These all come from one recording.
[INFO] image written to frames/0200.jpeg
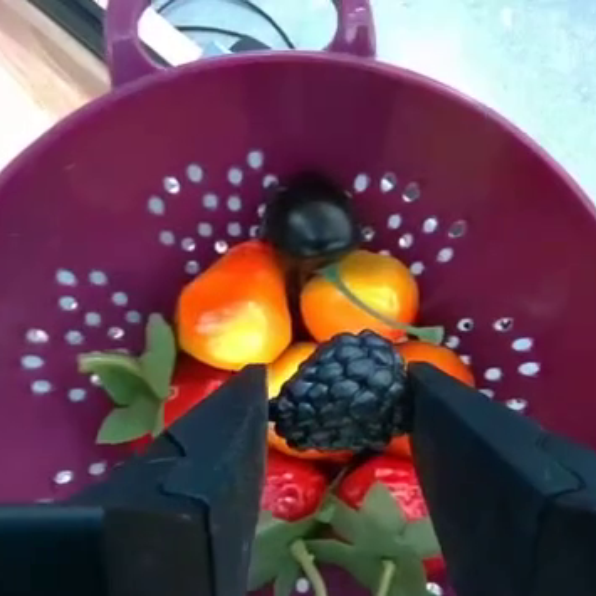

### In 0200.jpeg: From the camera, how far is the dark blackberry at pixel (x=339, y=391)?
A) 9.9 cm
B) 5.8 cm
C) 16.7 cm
A

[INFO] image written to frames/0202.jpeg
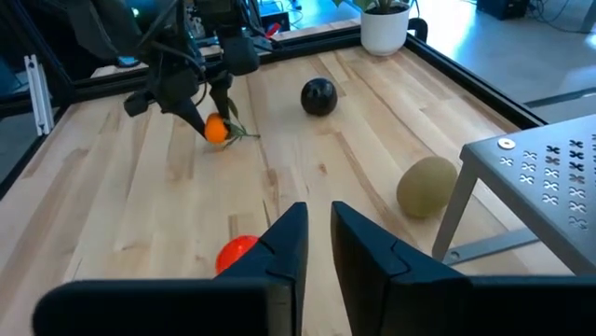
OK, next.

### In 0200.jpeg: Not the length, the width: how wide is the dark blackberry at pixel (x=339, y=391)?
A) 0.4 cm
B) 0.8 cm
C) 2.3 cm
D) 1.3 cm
C

